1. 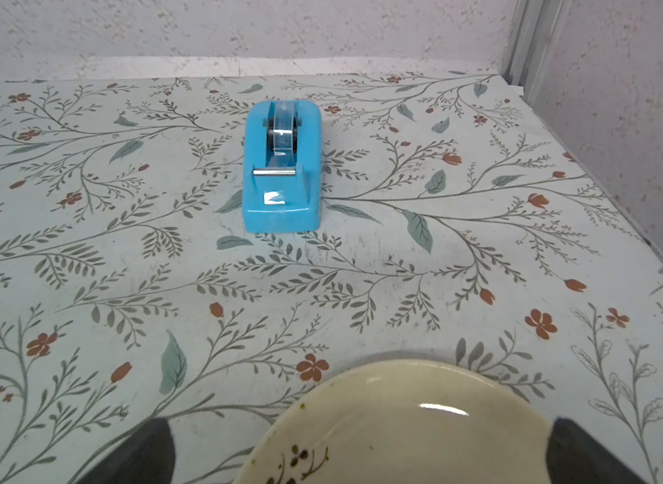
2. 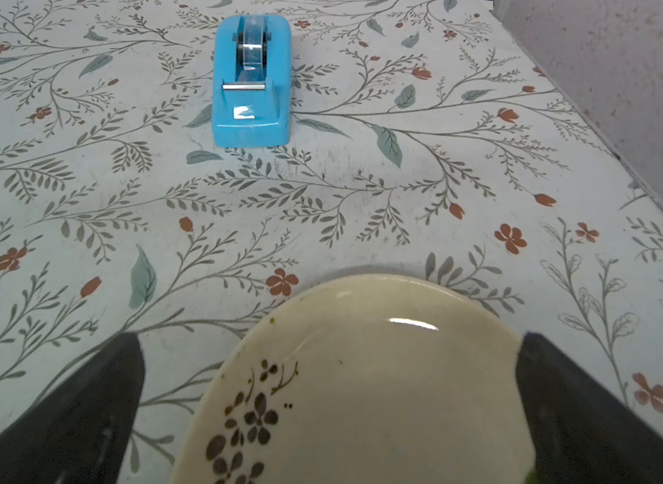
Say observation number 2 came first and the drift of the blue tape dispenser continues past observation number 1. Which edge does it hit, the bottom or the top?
The bottom
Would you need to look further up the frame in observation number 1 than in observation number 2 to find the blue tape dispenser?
No
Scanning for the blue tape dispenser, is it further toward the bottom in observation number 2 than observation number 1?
No
